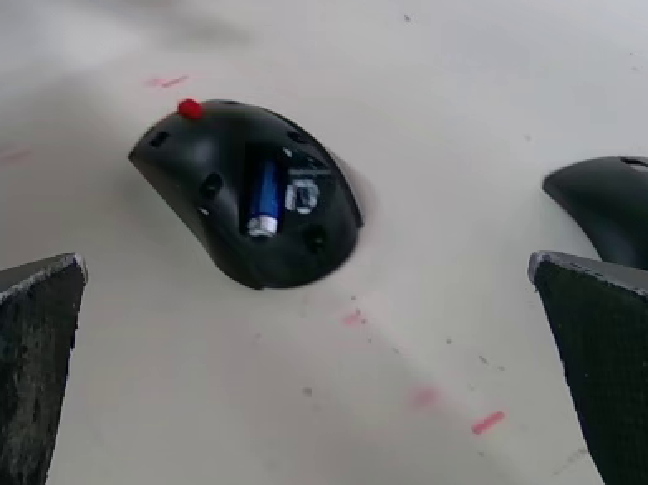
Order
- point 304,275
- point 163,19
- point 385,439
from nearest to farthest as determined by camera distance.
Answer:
point 385,439, point 304,275, point 163,19

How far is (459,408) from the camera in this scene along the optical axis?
0.661 feet

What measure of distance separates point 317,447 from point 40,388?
127mm

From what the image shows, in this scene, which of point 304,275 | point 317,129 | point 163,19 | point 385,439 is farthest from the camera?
point 163,19

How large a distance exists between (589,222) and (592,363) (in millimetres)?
158

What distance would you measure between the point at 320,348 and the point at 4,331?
15.6cm

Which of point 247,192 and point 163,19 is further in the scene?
point 163,19

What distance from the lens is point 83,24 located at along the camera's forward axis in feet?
1.240

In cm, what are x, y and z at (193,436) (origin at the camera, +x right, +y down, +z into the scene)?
(-4.0, 5.9, 19.6)

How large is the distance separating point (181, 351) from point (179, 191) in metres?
0.064

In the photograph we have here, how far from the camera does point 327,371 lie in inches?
8.33

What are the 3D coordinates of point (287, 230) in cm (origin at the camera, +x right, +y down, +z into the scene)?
(-1.3, -0.4, 23.0)

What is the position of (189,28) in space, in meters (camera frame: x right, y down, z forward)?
(-0.077, -0.123, 0.368)

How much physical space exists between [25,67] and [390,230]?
234mm

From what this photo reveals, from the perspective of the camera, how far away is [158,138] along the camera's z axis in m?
0.266

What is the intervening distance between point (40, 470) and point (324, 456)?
124mm

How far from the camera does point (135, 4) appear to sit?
0.393 m

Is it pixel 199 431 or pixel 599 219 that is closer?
pixel 199 431

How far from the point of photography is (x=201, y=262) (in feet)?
0.809

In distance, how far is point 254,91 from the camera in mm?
321

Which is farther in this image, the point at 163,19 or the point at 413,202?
the point at 163,19

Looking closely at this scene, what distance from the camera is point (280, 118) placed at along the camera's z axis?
26.5 centimetres

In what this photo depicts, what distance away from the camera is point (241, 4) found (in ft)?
1.259
